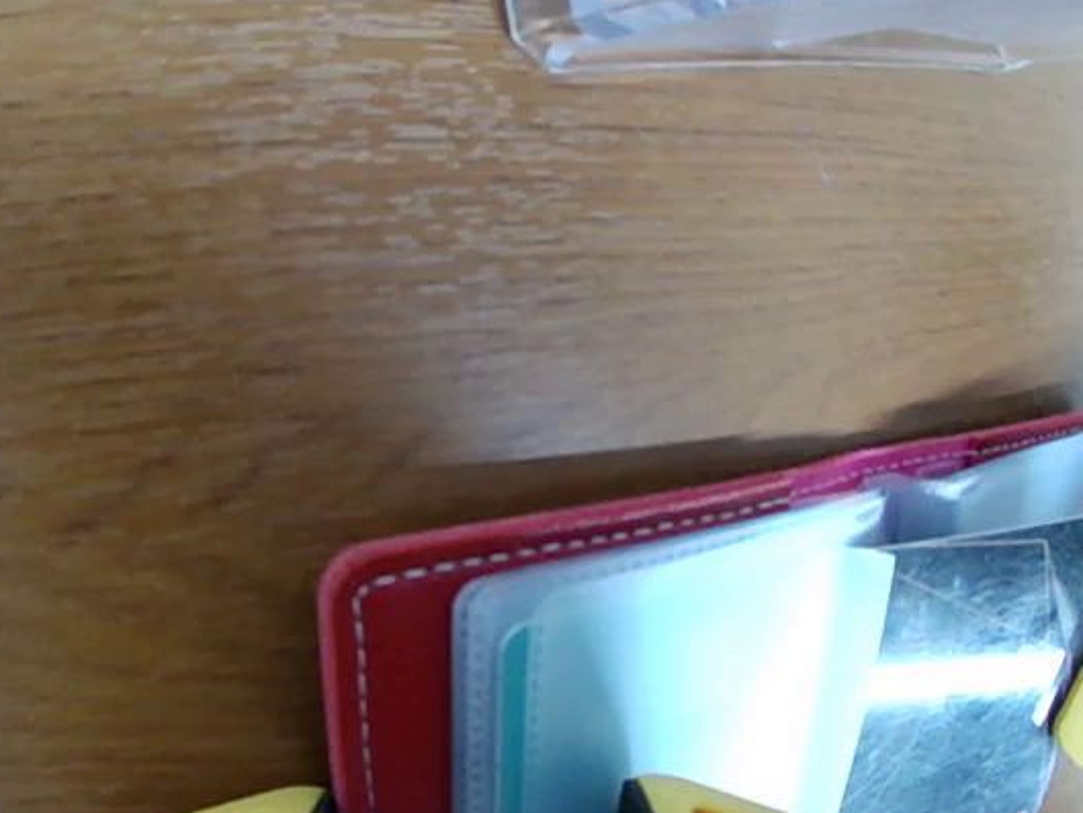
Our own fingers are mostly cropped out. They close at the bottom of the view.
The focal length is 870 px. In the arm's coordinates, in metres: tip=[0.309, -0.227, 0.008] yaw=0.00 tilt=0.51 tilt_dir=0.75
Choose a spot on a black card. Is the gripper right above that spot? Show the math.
Black card: at (981, 709)
Spot straight below the gripper: (511, 797)
Gap right in the image ≈ 0.071 m
Gap up in the image ≈ -0.003 m
Image right, in the arm's axes = (cos(yaw), sin(yaw)) = (cos(0.00), sin(0.00)) = (1.000, 0.000)
Image up, in the arm's axes = (-sin(yaw), cos(yaw)) = (0.000, 1.000)
Move = gap right × image right + gap up × image up = 0.071 × (1.000, 0.000) + (-0.003) × (0.000, 1.000) = (0.071, -0.003) m
Target = tip + move = (0.309, -0.227) + (0.071, -0.003) = (0.380, -0.230) m
Distance to move = √(0.071² + (-0.003)²) = 0.071 m
Lined up (within 0.02 m)? 0.071 ≥ 0.02, so no
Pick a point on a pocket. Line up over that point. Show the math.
Pocket: at (670, 693)
Spot straight below the gripper: (511, 797)
Gap right in the image ≈ 0.018 m
Gap up in the image ≈ 0.012 m
Image right, in the arm's axes = (cos(yaw), sin(yaw)) = (cos(0.00), sin(0.00)) = (1.000, 0.000)
Image up, in the arm's axes = (-sin(yaw), cos(yaw)) = (0.000, 1.000)
Move = gap right × image right + gap up × image up = 0.018 × (1.000, 0.000) + 0.012 × (0.000, 1.000) = (0.018, 0.012) m
Target = tip + move = (0.309, -0.227) + (0.018, 0.012) = (0.327, -0.215) m
Distance to move = √(0.018² + 0.012²) = 0.022 m
Lined up before the move (within 0.02 m)? 0.022 ≥ 0.02, so no
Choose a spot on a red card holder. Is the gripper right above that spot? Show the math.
Red card holder: at (396, 652)
Spot straight below the gripper: (511, 797)
Gap right in the image ≈ -0.013 m
Gap up in the image ≈ 0.022 m
Image right, in the arm's axes = (cos(yaw), sin(yaw)) = (cos(0.00), sin(0.00)) = (1.000, 0.000)
Image up, in the arm's axes = (-sin(yaw), cos(yaw)) = (0.000, 1.000)
Move = gap right × image right + gap up × image up = -0.013 × (1.000, 0.000) + 0.022 × (0.000, 1.000) = (-0.013, 0.022) m
Target = tip + move = (0.309, -0.227) + (-0.013, 0.022) = (0.296, -0.205) m
Distance to move = √((-0.013)² + 0.022²) = 0.026 m
Lined up (within 0.02 m)? 0.026 ≥ 0.02, so no
